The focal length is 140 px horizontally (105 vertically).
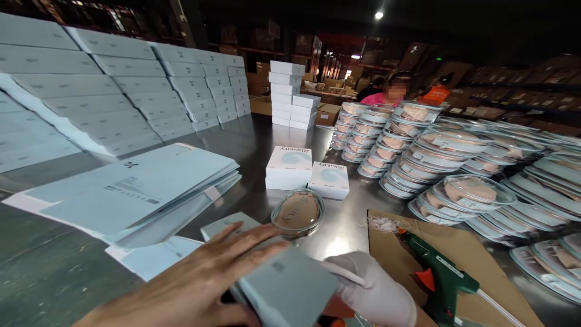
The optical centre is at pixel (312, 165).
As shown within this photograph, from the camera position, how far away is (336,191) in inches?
18.43

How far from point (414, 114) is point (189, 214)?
720 mm

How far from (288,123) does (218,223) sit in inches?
39.11

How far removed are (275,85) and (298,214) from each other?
973 mm

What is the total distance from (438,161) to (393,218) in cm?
26.9

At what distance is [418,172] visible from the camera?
46.7cm

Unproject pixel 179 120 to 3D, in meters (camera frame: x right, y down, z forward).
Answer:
(-0.668, -0.299, 0.727)

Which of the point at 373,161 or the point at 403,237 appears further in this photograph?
the point at 373,161

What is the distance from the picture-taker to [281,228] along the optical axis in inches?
13.44

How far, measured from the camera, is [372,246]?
0.38 metres

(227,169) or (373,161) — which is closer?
(227,169)

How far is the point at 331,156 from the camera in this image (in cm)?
91.0

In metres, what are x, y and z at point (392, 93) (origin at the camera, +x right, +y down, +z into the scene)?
(0.658, -0.768, 1.174)

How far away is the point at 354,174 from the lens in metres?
0.78

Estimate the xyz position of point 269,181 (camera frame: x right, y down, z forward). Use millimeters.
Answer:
(-140, 74, 470)

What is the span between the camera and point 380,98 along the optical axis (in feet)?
3.98

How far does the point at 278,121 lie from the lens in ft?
3.58

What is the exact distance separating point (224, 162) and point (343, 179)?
1.285 feet

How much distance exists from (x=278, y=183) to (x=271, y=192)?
0.246ft

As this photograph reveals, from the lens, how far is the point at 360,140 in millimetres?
653
